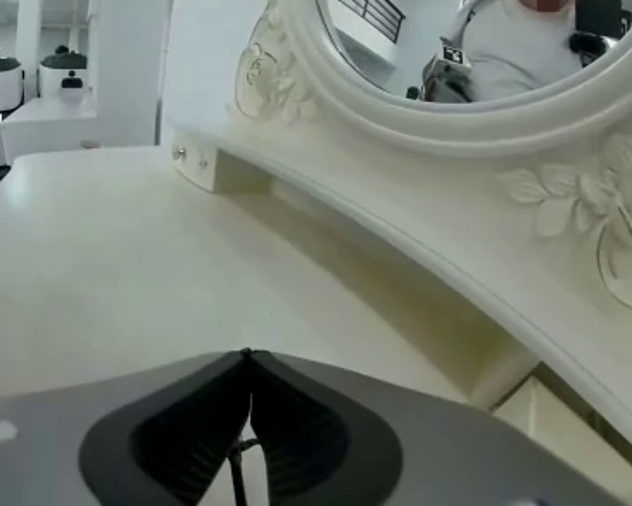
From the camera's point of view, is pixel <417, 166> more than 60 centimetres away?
Nope

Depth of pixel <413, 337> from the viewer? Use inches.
Roughly 9.9 inches

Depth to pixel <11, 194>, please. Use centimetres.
Roughly 20.8 centimetres

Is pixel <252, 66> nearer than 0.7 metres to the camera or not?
Yep

